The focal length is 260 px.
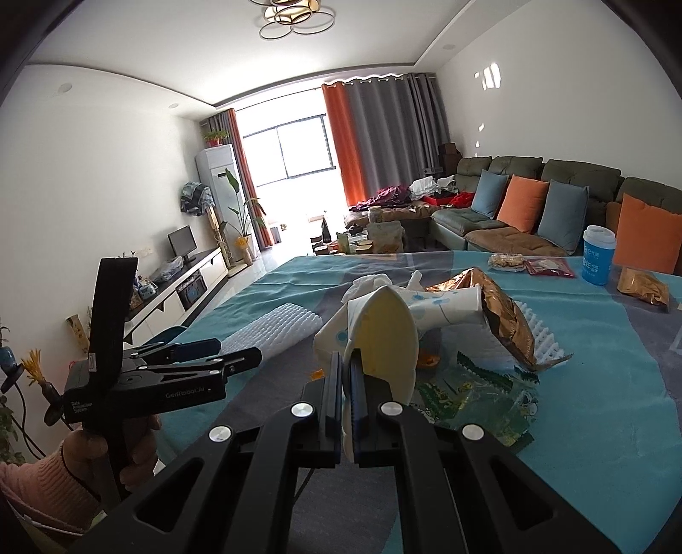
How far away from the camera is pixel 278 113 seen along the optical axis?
3.197 m

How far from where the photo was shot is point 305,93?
302.7 cm

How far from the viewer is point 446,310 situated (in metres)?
0.165

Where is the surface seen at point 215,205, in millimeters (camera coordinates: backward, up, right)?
(-2983, 1173, -1669)

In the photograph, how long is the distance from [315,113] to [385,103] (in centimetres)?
104.9

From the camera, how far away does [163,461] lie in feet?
0.495

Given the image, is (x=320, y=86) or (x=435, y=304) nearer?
(x=435, y=304)

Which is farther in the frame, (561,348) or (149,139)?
(149,139)

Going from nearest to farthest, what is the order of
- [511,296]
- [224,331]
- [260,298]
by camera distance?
1. [511,296]
2. [224,331]
3. [260,298]

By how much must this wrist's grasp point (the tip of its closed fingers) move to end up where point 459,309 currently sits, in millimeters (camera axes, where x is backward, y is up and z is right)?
(-28, 27, 73)

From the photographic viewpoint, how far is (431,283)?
346 mm

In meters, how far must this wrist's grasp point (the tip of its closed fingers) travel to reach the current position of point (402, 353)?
0.030

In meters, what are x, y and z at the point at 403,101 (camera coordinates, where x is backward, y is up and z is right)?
(-2.896, 2.736, 0.838)

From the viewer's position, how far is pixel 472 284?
0.835ft

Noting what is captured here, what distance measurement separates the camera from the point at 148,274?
195.7 centimetres

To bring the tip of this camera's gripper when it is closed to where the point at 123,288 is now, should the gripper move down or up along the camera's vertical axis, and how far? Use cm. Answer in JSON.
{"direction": "up", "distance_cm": 4.1}

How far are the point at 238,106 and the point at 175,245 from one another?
7.667 ft

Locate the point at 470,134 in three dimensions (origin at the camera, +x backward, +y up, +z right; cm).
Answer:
(-251.2, 199.3, 157.0)

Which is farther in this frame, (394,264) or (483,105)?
(483,105)

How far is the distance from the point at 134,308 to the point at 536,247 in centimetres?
270.6

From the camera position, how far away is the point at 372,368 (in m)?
0.124

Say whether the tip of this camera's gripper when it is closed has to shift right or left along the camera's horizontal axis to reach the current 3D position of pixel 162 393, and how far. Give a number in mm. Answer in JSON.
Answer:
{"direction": "left", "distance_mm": 103}

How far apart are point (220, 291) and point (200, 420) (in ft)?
8.959

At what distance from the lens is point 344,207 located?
147.76 inches

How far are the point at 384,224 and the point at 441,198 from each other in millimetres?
1595

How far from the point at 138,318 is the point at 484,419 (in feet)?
6.671

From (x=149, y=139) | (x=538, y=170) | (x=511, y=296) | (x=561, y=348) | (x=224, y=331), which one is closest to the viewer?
(x=561, y=348)
